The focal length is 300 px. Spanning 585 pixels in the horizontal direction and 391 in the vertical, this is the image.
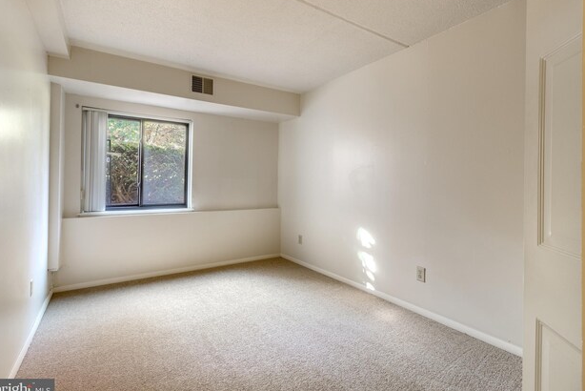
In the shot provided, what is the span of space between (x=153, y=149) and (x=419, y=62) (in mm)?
3266

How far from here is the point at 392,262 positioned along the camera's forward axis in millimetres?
3015

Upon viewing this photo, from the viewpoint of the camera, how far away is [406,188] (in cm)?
287

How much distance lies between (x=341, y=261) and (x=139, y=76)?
3050 millimetres

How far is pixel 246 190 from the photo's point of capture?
4.59 meters

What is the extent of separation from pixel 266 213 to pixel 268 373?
295 cm

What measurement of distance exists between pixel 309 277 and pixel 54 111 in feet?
10.6

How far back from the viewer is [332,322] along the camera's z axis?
2.57m

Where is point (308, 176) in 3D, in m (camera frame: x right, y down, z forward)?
(0.22, -0.26, 4.21)

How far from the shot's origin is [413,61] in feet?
9.17

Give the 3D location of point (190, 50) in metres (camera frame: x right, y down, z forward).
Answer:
(-1.00, -1.42, 2.95)

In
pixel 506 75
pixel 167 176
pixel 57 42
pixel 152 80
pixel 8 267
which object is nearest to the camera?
pixel 8 267

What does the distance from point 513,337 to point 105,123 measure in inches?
173

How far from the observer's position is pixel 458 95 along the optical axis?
8.02 ft

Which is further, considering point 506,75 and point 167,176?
point 167,176

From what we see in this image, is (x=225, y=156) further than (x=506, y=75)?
Yes

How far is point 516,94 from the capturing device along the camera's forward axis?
6.84 ft

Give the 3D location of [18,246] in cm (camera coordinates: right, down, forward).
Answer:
(-173, 32, 191)

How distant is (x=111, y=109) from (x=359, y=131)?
114 inches

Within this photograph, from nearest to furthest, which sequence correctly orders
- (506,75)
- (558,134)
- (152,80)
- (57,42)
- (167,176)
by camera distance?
(558,134) < (506,75) < (57,42) < (152,80) < (167,176)

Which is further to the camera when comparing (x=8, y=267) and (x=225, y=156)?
(x=225, y=156)

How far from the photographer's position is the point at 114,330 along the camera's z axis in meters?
2.39

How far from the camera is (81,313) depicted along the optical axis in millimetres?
2694
